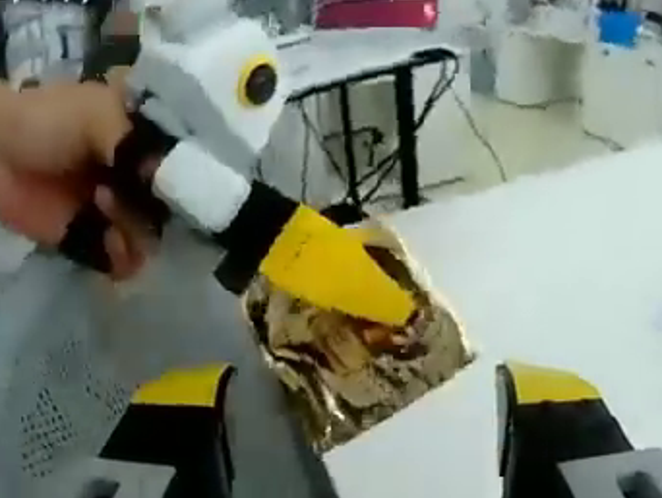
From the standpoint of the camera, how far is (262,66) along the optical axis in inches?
7.21

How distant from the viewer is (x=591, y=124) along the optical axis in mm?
2522

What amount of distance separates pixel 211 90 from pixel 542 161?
8.495 feet

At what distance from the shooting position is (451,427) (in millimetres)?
246

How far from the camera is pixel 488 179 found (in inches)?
86.88

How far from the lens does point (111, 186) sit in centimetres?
16.9

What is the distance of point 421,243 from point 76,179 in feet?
1.119

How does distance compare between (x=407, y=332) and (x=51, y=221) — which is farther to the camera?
(x=51, y=221)

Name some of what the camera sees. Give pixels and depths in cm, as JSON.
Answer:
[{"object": "crinkled gold foil sachet", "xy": [359, 343], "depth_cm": 13.0}, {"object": "table", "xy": [653, 256], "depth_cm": 33.5}]

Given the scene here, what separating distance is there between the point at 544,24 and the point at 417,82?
6.972ft

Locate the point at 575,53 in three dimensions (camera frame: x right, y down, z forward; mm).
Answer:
(2289, -1777, 3006)

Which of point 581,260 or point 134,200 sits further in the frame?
point 581,260

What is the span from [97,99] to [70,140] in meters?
0.023

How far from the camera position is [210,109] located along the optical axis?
0.573 ft

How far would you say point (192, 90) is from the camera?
0.165m

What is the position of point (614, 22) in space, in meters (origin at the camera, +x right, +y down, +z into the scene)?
(2.056, -1.586, 2.099)

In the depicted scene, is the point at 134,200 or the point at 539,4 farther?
the point at 539,4

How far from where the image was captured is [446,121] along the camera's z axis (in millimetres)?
2015
